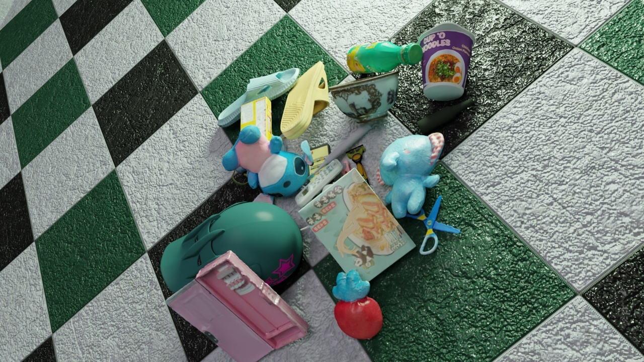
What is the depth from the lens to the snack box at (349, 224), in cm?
90.8
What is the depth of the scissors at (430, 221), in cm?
91.0
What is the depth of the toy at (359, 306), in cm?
87.3
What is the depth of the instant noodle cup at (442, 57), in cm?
98.3
